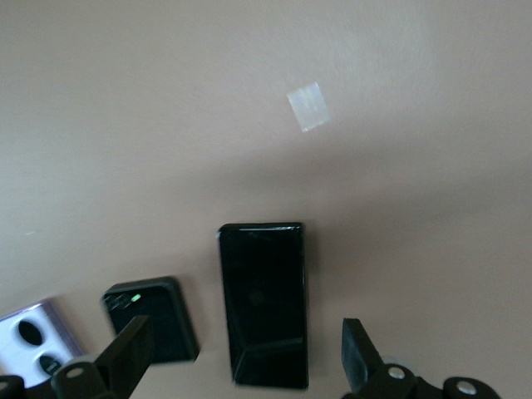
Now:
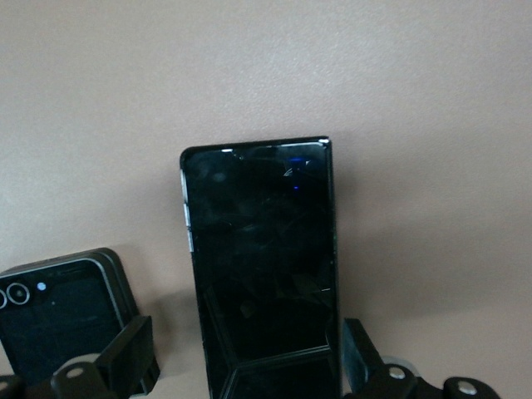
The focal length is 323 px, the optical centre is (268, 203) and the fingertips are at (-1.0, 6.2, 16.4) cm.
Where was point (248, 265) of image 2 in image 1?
[254, 292]
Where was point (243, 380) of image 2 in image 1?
[249, 361]
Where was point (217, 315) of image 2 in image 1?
[237, 317]
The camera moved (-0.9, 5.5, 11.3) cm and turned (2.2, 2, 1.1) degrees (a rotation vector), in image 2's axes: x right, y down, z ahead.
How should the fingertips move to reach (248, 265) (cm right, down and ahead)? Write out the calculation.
Same point in image 1: (254, 292)
Lens distortion: small
Corrected for the turn = (254, 292) rotated by (-2.2, -2, -1.1) degrees = (244, 306)
Parallax in y = 306 - 265 = 41 px
Pixels from centre = 306 - 203 = 103 px
Depth = (focal length · move down - pixels from centre · move ahead) / parallax = (323 · 5.5 - 103 · 11.3) / 41 = (1776.5 - 1163.9) / 41 = 612.6 / 41 = 14.9 cm
Right of the camera = (x - centre x) · depth / focal length = (248 - 268) · 14.9 / 323 = -0.9 cm
Down from the camera = (y - centre y) · depth / focal length = (265 - 203) · 14.9 / 323 = 2.9 cm
From the fingertips = (right, down, depth) - fingertips = (-0.9, 2.9, 14.9) - (-1.0, 6.2, 16.4) = (0.1, -3.3, -1.5) cm
Between the fingers? no
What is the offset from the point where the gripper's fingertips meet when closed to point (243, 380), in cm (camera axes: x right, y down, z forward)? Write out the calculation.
Same point in image 1: (249, 361)
Lens distortion: small
Corrected for the turn = (249, 361) rotated by (-2.2, -2, -1.1) degrees = (240, 378)
Parallax in x = 240 - 243 = -3 px, too small to triangulate
Depth ≈ 16.4 cm
Right of the camera = (x - centre x) · depth / focal length = (243 - 268) · 16.4 / 323 = -1.3 cm
Down from the camera = (y - centre y) · depth / focal length = (380 - 203) · 16.4 / 323 = 9.0 cm
From the fingertips = (right, down, depth) - fingertips = (-1.3, 9.0, 16.4) - (-1.0, 6.2, 16.4) = (-0.3, 2.8, 0.0) cm
Between the fingers? no
